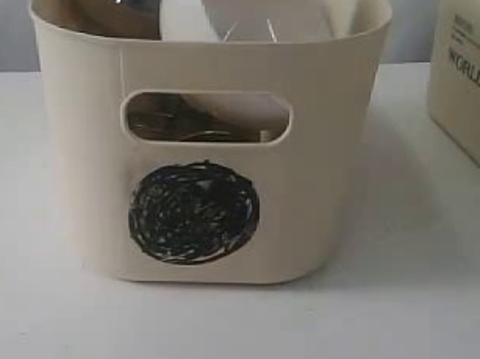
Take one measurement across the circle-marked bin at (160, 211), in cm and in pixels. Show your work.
Physical span: about 15.7 cm
Edge pixels: (51, 137), (369, 94)
Span in pixels = sqrt((369 - 51)^2 + (137 - 94)^2) = 321 px
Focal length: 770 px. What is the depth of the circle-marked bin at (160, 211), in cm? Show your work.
Depth = focal length * physical span / span in pixels = 770 * 15.7 / 321 = 37.7 cm
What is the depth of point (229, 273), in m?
0.417
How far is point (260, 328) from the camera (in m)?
0.402
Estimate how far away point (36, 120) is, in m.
0.617
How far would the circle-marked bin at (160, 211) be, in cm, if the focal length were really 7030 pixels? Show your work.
Depth = focal length * physical span / span in pixels = 7030 * 15.7 / 321 = 343.8 cm
